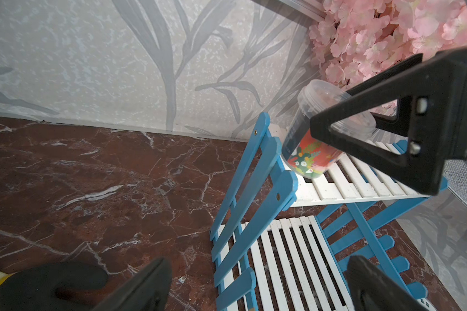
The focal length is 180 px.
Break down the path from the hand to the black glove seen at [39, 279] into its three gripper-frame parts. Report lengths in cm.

29.2 left; 15.4 down; 9.1 forward

